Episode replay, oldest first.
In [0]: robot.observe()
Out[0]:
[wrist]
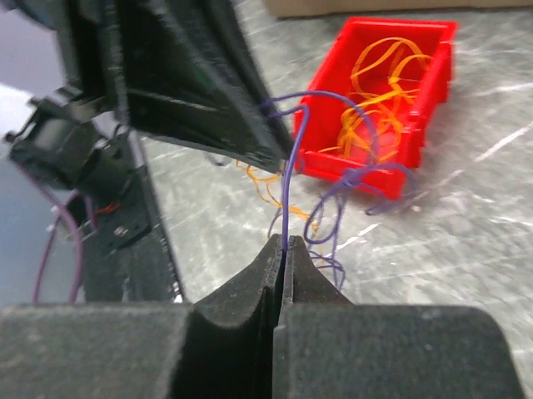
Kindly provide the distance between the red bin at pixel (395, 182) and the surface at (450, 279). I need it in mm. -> 98
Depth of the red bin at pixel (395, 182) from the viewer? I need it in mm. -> 321
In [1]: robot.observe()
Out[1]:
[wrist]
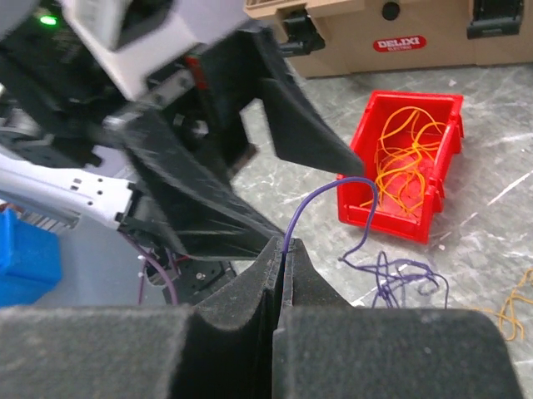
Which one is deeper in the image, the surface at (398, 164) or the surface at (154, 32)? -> surface at (398, 164)
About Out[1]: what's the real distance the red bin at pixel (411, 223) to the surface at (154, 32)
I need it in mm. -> 339
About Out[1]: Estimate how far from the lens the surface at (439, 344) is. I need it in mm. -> 30
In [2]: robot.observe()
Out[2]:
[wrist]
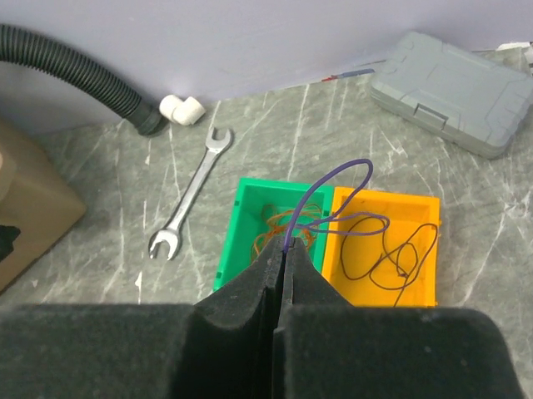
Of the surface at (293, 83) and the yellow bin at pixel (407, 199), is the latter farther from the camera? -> no
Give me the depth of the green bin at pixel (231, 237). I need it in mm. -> 439
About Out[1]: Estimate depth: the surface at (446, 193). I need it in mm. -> 452
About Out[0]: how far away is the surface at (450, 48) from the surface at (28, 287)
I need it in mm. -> 592
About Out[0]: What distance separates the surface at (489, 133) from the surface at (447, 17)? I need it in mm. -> 192
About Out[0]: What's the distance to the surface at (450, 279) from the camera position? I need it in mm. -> 303
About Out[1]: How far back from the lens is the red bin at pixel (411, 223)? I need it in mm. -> 415
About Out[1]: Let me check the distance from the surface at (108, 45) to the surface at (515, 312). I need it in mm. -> 433
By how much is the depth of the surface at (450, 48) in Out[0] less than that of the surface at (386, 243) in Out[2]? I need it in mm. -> 131
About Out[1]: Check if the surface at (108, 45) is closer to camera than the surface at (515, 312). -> yes
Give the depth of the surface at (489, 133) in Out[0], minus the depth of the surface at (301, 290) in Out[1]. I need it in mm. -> 263
